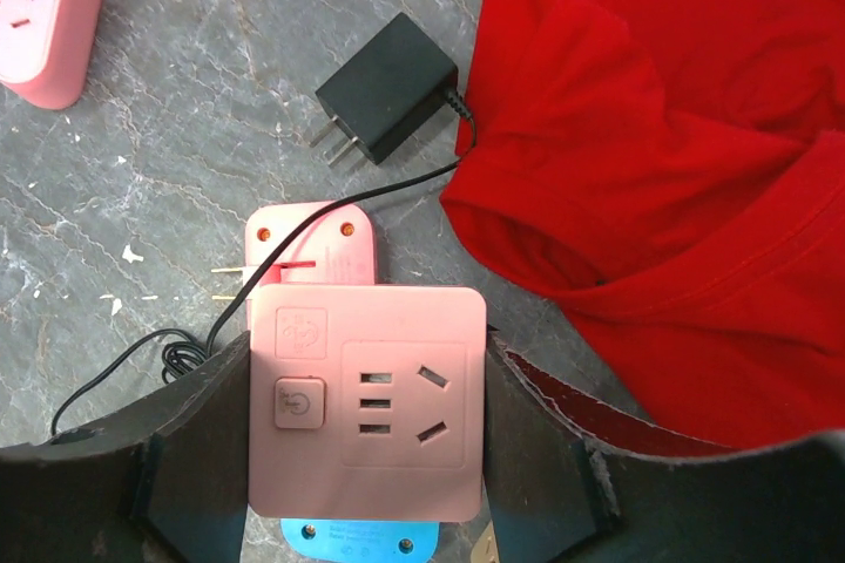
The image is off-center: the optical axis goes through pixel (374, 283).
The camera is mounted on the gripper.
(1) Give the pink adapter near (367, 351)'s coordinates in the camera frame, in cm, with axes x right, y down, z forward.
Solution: (-0.2, 1.6, 12.3)
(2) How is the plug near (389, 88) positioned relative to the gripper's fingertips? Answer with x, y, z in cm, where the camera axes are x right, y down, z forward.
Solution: (0.7, -9.4, 5.1)
